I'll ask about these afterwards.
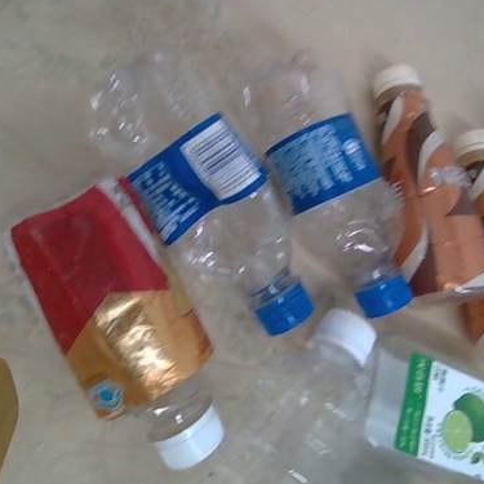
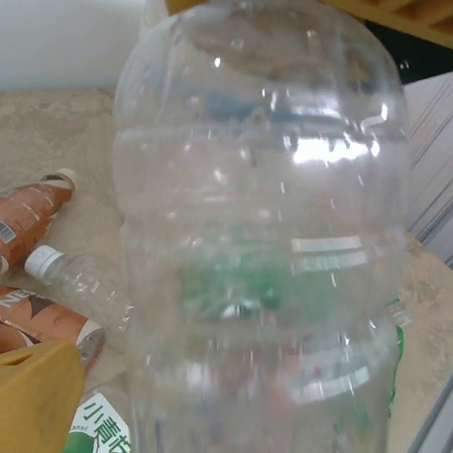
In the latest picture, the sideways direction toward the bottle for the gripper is left.
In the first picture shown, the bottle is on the right.
